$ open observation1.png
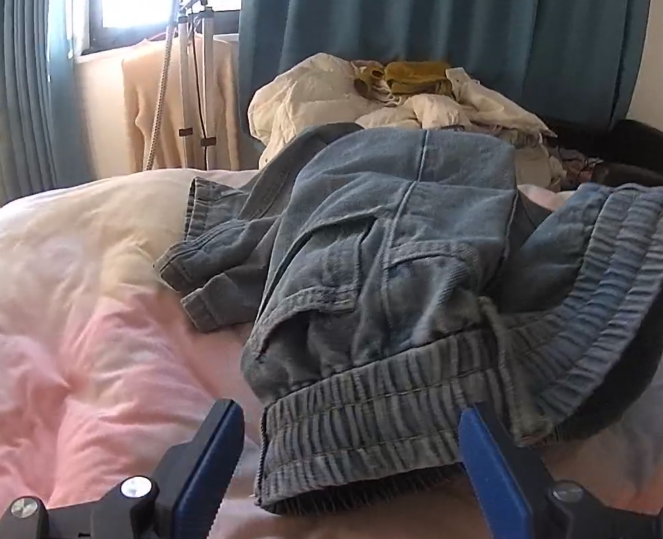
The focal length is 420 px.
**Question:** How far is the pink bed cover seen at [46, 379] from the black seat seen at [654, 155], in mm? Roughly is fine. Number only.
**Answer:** 1941

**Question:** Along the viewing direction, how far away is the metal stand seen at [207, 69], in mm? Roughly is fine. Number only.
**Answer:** 1080

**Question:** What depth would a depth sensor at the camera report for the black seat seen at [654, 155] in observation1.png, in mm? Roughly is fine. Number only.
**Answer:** 1281

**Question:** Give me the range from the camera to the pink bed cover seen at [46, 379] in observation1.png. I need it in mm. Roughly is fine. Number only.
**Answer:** 260

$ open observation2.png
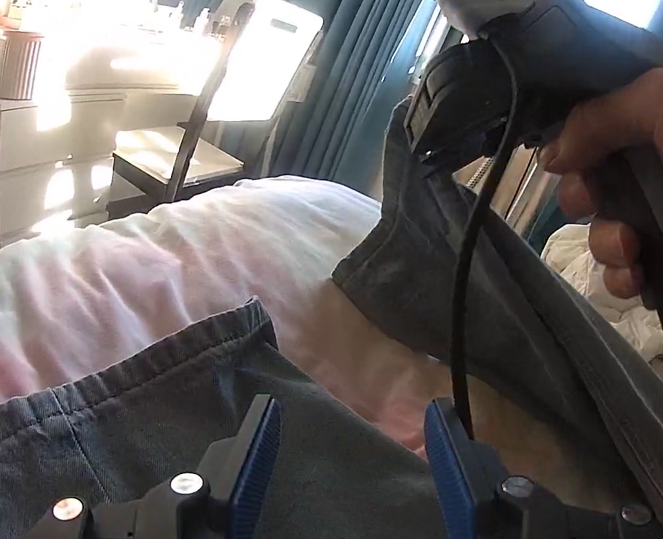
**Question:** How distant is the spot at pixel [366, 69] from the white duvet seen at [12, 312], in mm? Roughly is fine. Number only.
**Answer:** 1471

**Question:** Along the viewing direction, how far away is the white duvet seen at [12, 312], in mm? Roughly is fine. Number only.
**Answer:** 203

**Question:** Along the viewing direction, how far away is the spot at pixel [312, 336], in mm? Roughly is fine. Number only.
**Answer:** 303

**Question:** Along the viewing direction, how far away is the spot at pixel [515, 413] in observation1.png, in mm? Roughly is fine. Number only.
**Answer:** 151

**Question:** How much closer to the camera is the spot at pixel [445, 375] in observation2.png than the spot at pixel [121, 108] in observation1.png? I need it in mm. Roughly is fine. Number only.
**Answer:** 974

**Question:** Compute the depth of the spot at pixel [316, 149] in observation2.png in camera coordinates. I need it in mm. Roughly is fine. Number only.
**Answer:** 1594

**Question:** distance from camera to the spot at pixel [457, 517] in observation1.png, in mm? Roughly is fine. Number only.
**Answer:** 193

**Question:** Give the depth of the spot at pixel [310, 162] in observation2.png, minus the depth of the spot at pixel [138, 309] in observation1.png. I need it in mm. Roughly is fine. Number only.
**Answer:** 1301

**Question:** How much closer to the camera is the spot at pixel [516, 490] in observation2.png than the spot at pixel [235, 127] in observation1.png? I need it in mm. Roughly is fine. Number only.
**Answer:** 1280

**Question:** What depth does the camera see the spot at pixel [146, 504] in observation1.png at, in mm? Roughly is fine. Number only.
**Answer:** 67

